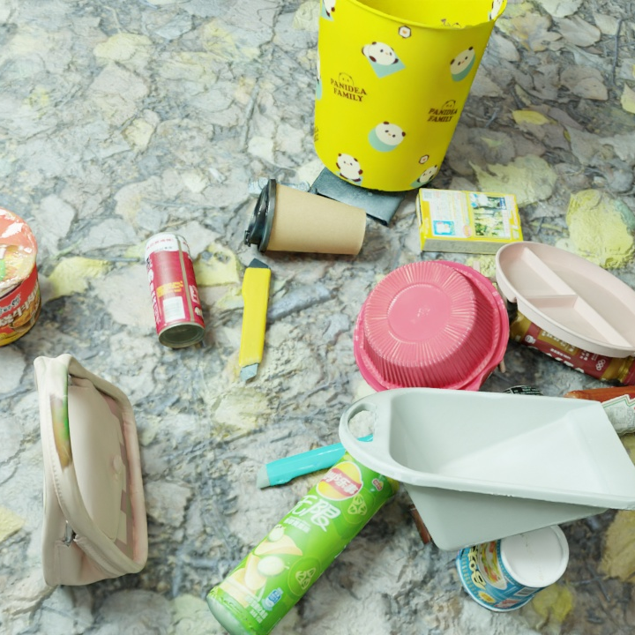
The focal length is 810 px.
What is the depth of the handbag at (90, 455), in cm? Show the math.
Edge pixels: (71, 354), (80, 585)
True size across the line of sight ~ 21.0 cm
Size in the image = sqrt((80 - 71)**2 + (585 - 354)**2) = 231 px
Distance = focal length * true size / size in the image = 810 * 21.0 / 231 = 73.6 cm
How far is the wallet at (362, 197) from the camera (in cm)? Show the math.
Edge pixels: (318, 175), (396, 210)
True size across the line of sight ~ 11.8 cm
Size in the image = sqrt((396 - 318)**2 + (210 - 175)**2) = 85 px
Distance = focal length * true size / size in the image = 810 * 11.8 / 85 = 112.4 cm
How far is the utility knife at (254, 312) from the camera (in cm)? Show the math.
Edge pixels: (258, 259), (246, 381)
True size across the line of sight ~ 14.7 cm
Size in the image = sqrt((258 - 246)**2 + (381 - 259)**2) = 123 px
Distance = focal length * true size / size in the image = 810 * 14.7 / 123 = 96.8 cm
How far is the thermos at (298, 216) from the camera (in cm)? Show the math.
Edge pixels: (254, 211), (361, 248)
True size across the line of sight ~ 14.4 cm
Size in the image = sqrt((361 - 254)**2 + (248 - 211)**2) = 113 px
Distance = focal length * true size / size in the image = 810 * 14.4 / 113 = 103.2 cm
